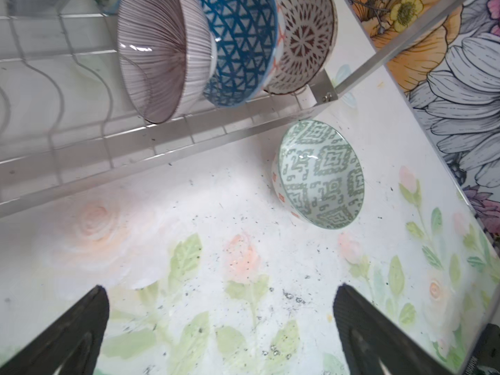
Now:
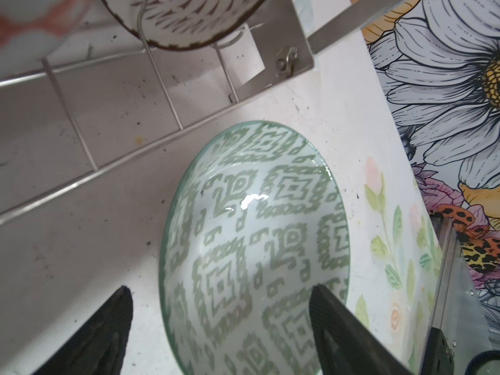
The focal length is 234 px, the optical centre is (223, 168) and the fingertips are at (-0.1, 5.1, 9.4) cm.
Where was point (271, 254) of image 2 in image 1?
[322, 194]
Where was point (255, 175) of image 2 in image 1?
[312, 152]
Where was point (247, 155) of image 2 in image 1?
[308, 139]
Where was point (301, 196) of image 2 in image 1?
[338, 163]
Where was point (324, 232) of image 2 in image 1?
[350, 179]
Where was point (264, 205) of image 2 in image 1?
[317, 169]
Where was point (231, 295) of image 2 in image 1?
[300, 205]
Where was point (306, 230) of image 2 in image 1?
[341, 181]
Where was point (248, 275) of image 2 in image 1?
[309, 201]
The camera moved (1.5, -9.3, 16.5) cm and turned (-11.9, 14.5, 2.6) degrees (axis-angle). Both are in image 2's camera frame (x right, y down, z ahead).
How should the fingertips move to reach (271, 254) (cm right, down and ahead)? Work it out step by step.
In image 1: (322, 194)
Lens distortion: small
With the camera's turn undone = (322, 194) rotated by (11.9, -14.5, -2.6) degrees = (257, 142)
Shift in y = 142 - 254 = -112 px
Pixels from centre = 142 - 168 = -26 px
Depth = (focal length * move down - pixels from centre * move ahead) / shift = (234 * (-9.3) - (-26) * 16.5) / (-112) = (-2176.2 - (-429)) / (-112) = -1747.2 / (-112) = 15.6 cm
Right of the camera ≈ 3.2 cm
Down from the camera ≈ 5.4 cm
From the fingertips = (right, down, depth) - fingertips = (3.2, 5.4, 15.6) - (-0.1, 5.1, 9.4) = (3.3, 0.3, 6.2) cm
If I closed now, would that point be between the fingertips? no
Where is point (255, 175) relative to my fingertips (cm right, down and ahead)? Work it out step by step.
In image 1: (312, 152)
Lens distortion: small
With the camera's turn undone = (312, 152) rotated by (11.9, -14.5, -2.6) degrees = (249, 101)
Shift in y = 101 - 175 = -74 px
Pixels from centre = 101 - 168 = -67 px
Depth = (focal length * move down - pixels from centre * move ahead) / shift = (234 * (-9.3) - (-67) * 16.5) / (-74) = (-2176.2 - (-1105.5)) / (-74) = -1070.7 / (-74) = 14.5 cm
Right of the camera = (x - centre x) * depth / focal length = (255 - 223) * 14.5 / 234 = 2.0 cm
Down from the camera = (y - centre y) * depth / focal length = (175 - 168) * 14.5 / 234 = 0.4 cm
From the fingertips = (right, down, depth) - fingertips = (2.0, 0.4, 14.5) - (-0.1, 5.1, 9.4) = (2.1, -4.7, 5.1) cm
If I closed now, would that point be between the fingertips? no
